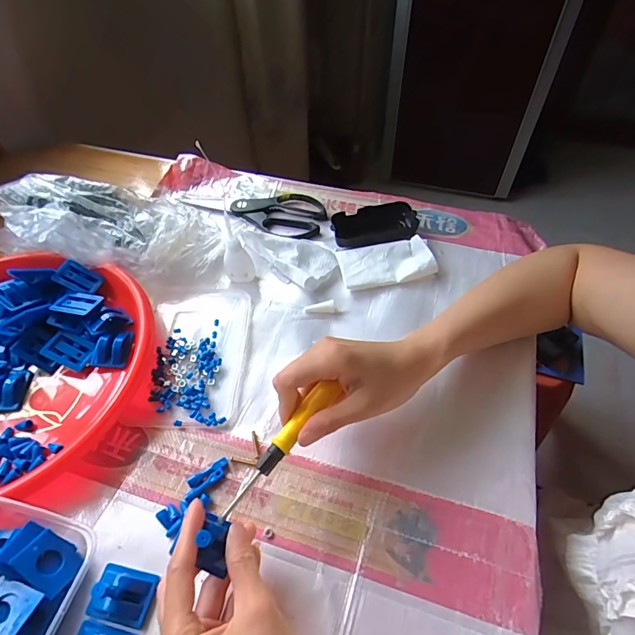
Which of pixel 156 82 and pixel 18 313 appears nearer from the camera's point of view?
pixel 18 313

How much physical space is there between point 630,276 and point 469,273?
0.17 metres

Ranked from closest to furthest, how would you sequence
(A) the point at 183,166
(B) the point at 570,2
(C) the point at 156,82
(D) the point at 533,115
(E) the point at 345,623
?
(E) the point at 345,623
(A) the point at 183,166
(C) the point at 156,82
(B) the point at 570,2
(D) the point at 533,115

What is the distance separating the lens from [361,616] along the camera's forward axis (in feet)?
0.98

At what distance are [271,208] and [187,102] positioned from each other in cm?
122.3

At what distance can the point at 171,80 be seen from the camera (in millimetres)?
1439

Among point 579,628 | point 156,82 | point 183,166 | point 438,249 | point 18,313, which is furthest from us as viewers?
point 156,82

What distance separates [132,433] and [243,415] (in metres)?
0.11

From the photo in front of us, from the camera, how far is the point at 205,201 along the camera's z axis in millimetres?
609

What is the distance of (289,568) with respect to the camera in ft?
1.05

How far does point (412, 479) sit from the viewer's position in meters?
0.36

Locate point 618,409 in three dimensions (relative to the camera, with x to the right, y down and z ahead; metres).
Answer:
(0.969, 0.298, 1.322)

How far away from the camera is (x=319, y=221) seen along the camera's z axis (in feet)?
1.88

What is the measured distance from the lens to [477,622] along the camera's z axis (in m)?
0.29

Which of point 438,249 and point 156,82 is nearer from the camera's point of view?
point 438,249

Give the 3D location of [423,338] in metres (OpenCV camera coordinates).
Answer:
(0.096, 0.019, 0.371)

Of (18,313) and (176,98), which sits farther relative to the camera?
(176,98)

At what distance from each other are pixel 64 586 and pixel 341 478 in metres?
0.22

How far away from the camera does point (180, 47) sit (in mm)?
1309

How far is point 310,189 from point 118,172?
0.32 m

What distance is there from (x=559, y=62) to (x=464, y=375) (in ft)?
6.99

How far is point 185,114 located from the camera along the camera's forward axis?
1576 mm

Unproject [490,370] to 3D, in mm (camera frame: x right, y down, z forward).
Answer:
(174, 54, 415)
